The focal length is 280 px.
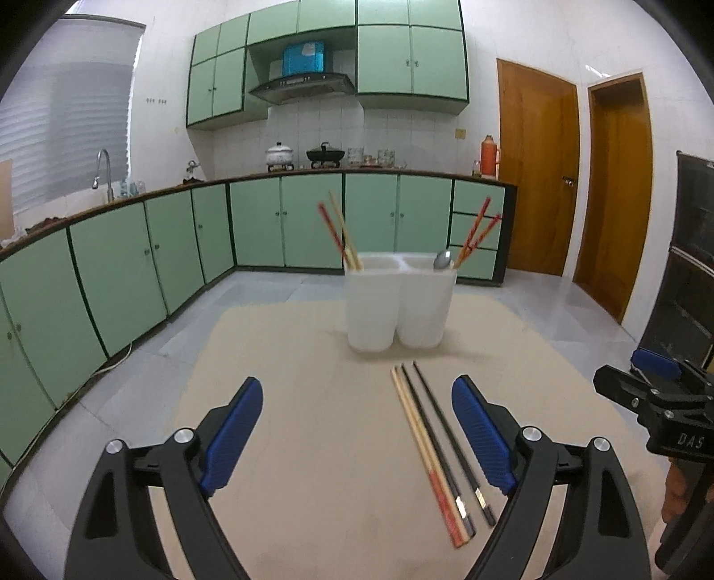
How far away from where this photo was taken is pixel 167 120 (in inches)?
57.19

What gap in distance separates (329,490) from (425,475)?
0.087 metres

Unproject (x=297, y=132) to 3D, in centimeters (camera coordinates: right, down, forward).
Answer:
(-51.9, -150.4, 202.9)

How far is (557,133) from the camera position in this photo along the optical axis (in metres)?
1.592

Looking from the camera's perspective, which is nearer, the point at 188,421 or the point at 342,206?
the point at 188,421

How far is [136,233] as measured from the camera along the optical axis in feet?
3.386

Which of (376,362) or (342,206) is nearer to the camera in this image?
(376,362)

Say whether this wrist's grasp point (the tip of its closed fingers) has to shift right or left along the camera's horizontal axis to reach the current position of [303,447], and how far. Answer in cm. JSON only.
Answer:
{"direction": "left", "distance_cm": 5.2}

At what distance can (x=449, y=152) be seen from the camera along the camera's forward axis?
1926 mm

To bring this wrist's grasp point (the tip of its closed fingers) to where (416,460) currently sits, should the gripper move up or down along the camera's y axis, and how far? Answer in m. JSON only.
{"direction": "down", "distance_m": 0.113}

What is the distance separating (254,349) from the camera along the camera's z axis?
378 mm

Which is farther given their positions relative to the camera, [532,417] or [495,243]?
[495,243]

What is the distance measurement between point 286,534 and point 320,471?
0.071 metres

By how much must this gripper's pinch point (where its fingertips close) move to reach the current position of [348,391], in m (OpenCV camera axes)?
(-0.009, 0.068, 0.181)

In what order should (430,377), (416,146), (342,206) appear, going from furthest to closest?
(416,146), (342,206), (430,377)

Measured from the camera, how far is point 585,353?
3.631 ft

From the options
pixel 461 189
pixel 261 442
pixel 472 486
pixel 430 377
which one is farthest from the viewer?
pixel 461 189

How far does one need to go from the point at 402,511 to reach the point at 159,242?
1.625 m

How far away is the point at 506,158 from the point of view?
6.034ft

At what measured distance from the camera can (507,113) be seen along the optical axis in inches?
64.63

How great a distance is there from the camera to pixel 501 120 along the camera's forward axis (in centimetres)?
168.7

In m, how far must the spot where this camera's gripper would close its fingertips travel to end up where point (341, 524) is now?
0.147

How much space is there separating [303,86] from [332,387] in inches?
83.94

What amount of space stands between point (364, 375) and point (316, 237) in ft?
5.582

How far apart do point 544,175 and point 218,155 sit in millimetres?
3095

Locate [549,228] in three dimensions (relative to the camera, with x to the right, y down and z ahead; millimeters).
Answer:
(1791, -702, 2025)

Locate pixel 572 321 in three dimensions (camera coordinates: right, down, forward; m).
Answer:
(1.440, 0.120, 1.413)
